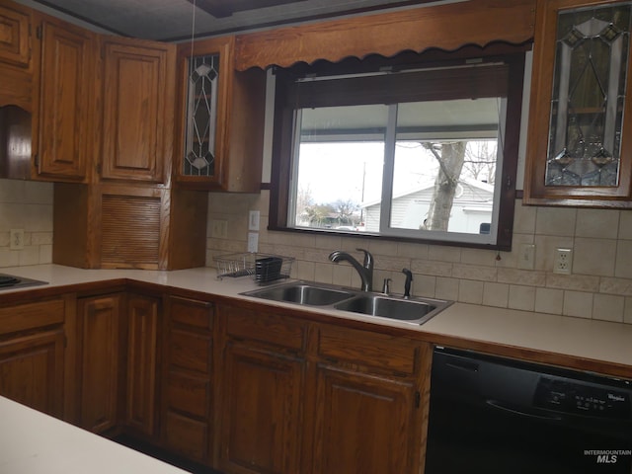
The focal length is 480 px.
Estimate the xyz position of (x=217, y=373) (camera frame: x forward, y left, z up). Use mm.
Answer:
(2305, 468, -652)

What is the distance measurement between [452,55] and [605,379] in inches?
63.7

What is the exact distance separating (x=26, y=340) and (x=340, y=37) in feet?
6.63

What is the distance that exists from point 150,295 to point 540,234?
1951 mm

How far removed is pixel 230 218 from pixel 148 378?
1101 millimetres

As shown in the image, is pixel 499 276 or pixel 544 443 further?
pixel 499 276

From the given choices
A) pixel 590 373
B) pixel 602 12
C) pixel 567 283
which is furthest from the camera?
pixel 567 283

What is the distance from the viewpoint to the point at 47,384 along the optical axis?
2264 mm

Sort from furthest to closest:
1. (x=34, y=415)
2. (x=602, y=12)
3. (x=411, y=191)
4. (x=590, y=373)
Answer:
(x=411, y=191) > (x=602, y=12) > (x=590, y=373) > (x=34, y=415)

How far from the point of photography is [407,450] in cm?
184

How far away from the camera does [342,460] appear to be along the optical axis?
1.98 meters

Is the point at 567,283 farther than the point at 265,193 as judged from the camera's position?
No

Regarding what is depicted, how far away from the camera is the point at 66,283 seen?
2328 mm

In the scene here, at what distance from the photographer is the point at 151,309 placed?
8.27 feet

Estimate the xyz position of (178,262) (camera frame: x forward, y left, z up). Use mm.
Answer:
(3031, 863, -158)

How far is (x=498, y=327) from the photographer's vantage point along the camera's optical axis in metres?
1.91

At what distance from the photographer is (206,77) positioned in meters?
2.79

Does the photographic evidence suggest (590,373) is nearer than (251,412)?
Yes

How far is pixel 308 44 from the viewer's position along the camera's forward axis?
2422 mm

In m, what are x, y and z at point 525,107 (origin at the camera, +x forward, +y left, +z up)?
(2.28, -0.99, 0.61)

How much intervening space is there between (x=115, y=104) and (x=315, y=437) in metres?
2.12

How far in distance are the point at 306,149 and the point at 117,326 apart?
149 cm

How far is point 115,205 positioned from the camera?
285 cm
